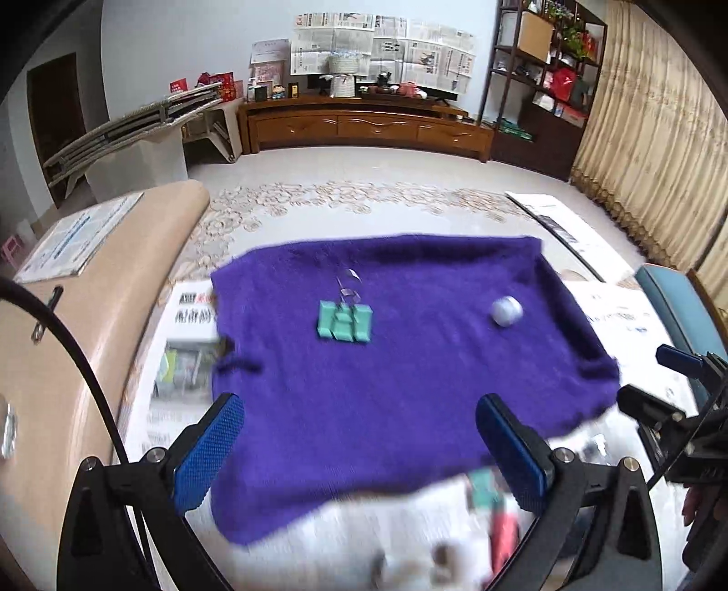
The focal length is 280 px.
(1) Need the closer of the purple towel at <410, 400> and the small white USB light at <506, 312> to the camera.
1. the small white USB light
2. the purple towel
Solution: 2
(2) Given the green binder clip at <345, 323> and the spot at pixel <568, 178>, return the one farther from the camera.
1. the spot at pixel <568, 178>
2. the green binder clip at <345, 323>
Solution: 1
(3) Let me know the depth of the spot at pixel <300, 262>.
1. 25.9 cm
2. 11.9 cm
Solution: 1
(4) Which is farther away in this picture, the spot at pixel <266, 406> or the spot at pixel <144, 319>?
1. the spot at pixel <266, 406>
2. the spot at pixel <144, 319>
Solution: 2
(5) Estimate how far the green binder clip at <345, 323> lies from the spot at pixel <562, 350> in the physical scene.
1. 85.9 cm
2. 43.9 cm
3. 22.5 cm
Solution: 3
(6) i need the depth for the spot at pixel <287, 549>
1. 3.9 cm
2. 23.8 cm
3. 7.1 cm
4. 13.0 cm
Solution: 4
(7) Give me the range from the camera to the spot at pixel <562, 350>.
1. 10.7 cm
2. 23.5 cm
Solution: 2
